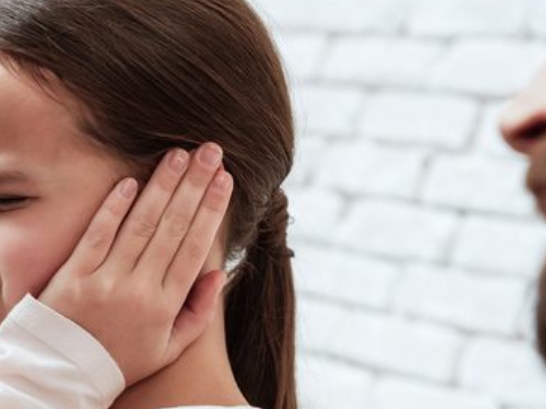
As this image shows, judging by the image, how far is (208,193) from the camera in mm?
831

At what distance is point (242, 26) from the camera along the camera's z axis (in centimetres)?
90

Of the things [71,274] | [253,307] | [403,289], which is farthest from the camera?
[403,289]

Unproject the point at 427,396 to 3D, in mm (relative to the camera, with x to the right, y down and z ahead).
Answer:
(204, 254, 1777)

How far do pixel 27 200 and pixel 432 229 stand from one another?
107 centimetres

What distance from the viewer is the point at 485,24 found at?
1.86 m

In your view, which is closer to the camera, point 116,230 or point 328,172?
point 116,230

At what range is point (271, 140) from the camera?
902 mm

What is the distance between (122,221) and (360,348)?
108 cm

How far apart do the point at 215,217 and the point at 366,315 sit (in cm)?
106

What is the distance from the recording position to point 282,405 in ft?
3.22

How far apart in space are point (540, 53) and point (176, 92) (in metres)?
1.04

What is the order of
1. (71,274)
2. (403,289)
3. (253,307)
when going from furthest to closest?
1. (403,289)
2. (253,307)
3. (71,274)

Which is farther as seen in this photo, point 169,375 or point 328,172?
point 328,172

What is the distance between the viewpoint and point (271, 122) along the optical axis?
899 millimetres

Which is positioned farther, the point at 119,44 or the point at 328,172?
the point at 328,172

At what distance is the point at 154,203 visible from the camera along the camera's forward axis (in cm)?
81

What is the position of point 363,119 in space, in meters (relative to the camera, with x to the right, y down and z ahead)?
(0.13, -0.12, 1.95)

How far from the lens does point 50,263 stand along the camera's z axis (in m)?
0.82

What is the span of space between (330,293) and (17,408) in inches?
45.8

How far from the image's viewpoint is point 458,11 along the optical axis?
1.89 m

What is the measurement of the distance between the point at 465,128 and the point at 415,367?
1.08ft

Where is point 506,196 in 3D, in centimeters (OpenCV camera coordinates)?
(30, -1, 178)
